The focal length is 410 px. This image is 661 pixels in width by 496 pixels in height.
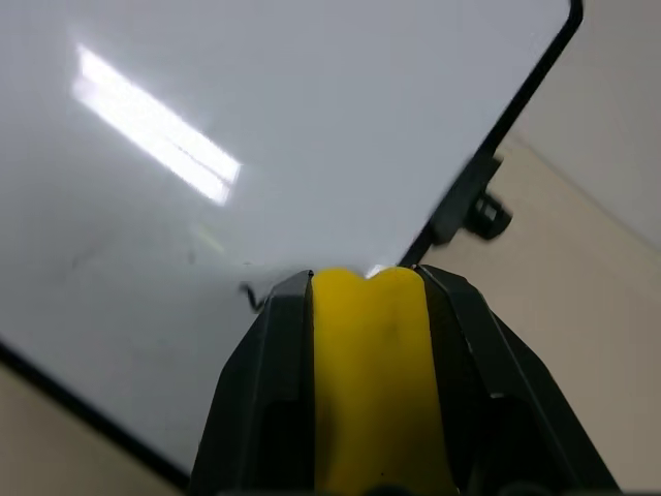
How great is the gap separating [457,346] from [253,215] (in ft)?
0.193

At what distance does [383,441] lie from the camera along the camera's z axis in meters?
0.071

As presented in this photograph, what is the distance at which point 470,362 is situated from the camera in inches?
2.55

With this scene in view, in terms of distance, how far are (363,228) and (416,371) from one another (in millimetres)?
44

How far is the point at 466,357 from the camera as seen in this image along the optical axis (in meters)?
0.066

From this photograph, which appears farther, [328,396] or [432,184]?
[432,184]

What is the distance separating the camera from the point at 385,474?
0.224 feet

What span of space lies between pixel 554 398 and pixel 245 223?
0.245ft

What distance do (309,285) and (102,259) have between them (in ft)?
0.159

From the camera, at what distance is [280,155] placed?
10.7cm

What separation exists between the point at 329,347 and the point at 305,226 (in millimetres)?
37

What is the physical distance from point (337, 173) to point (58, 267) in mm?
70

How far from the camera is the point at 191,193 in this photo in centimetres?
10.1

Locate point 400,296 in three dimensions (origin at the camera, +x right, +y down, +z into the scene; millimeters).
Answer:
(16, 10, 87)

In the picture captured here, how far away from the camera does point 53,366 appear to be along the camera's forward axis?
0.282 ft

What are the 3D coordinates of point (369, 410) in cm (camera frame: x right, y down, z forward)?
(0.8, 3.0, 7.4)

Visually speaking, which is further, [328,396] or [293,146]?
[293,146]

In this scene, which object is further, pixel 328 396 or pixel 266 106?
pixel 266 106

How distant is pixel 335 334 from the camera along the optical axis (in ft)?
0.270

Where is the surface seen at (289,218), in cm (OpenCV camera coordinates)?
(-0.9, -0.8, 10.6)

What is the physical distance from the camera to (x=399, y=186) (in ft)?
0.371
